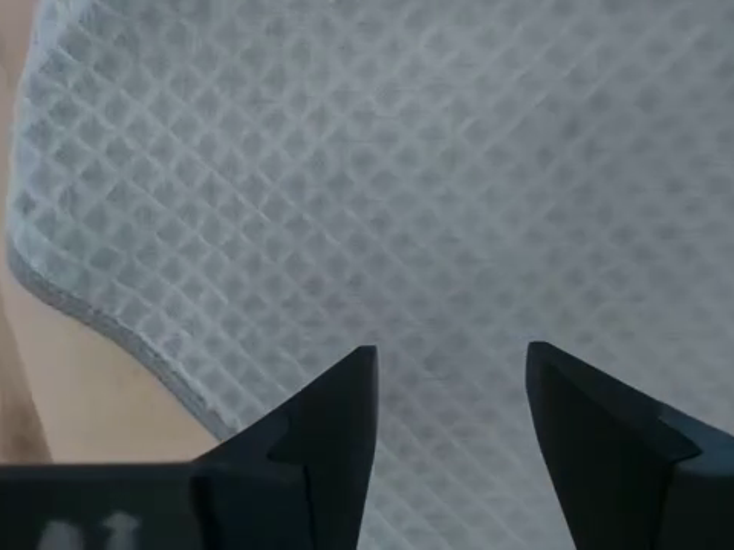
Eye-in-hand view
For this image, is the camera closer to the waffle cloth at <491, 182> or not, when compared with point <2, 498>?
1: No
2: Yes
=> 1
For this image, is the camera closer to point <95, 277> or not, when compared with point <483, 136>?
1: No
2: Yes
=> 1
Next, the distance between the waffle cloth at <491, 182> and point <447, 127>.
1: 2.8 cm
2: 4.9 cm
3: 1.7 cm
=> 3
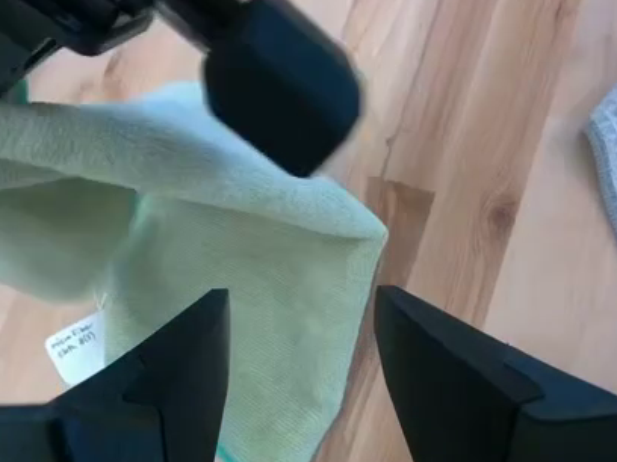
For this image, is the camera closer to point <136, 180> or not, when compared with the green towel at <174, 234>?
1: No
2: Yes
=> 2
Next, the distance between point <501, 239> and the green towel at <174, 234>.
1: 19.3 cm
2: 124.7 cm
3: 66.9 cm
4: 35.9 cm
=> 1
